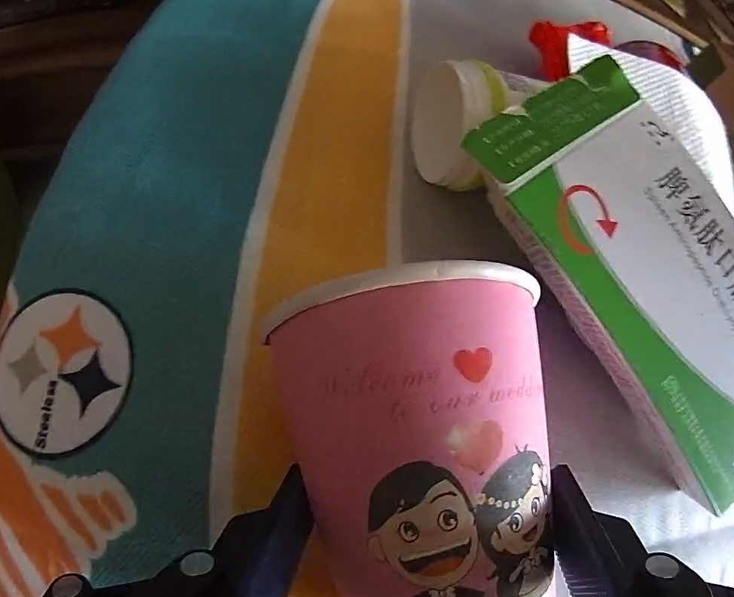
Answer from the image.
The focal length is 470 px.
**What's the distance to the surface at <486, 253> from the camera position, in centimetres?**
18.3 cm

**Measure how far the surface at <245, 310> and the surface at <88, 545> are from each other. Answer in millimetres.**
93 mm

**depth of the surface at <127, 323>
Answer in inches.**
5.7 in

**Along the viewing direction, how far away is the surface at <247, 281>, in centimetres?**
15.9 cm

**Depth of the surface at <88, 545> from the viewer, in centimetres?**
10.8 cm

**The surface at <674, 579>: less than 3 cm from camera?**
No

